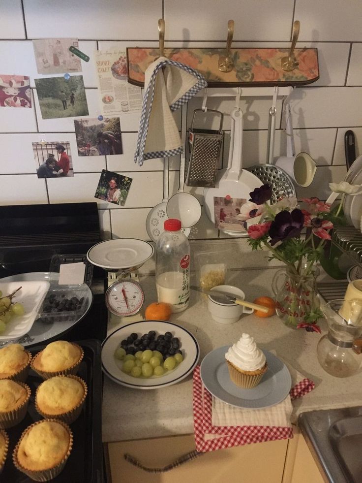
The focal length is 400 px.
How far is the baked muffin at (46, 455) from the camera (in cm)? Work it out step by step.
Edges: (58, 420), (30, 478)
True span ≈ 10.5 cm
Span in the image = √((58 − 30)² + (478 − 420)²) = 64 px
Depth = focal length × true span ÷ span in the image = 400 × 10.5 ÷ 64 = 65.6 cm
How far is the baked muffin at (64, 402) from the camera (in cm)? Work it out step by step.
Edges: (35, 399), (86, 399)
True span ≈ 9.3 cm
Span in the image = 86 − 35 = 51 px
Depth = focal length × true span ÷ span in the image = 400 × 9.3 ÷ 51 = 72.9 cm
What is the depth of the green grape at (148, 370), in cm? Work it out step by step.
Edges: (147, 362), (147, 377)
True span ≈ 3.3 cm
Span in the image = 377 − 362 = 15 px
Depth = focal length × true span ÷ span in the image = 400 × 3.3 ÷ 15 = 88.0 cm
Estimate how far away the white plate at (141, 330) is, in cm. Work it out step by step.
Edges: (101, 354), (200, 354)
True span ≈ 22.9 cm
Span in the image = 200 − 101 = 99 px
Depth = focal length × true span ÷ span in the image = 400 × 22.9 ÷ 99 = 92.5 cm
